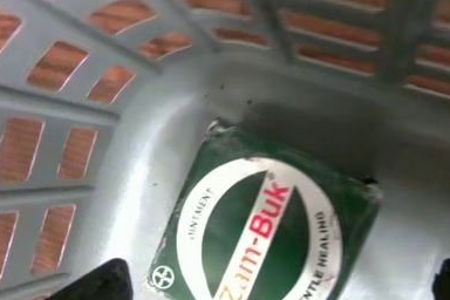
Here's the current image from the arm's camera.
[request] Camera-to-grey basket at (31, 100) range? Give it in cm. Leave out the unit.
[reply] 11.5
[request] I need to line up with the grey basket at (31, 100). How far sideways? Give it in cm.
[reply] left 7.5
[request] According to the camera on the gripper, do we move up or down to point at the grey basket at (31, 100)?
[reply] up
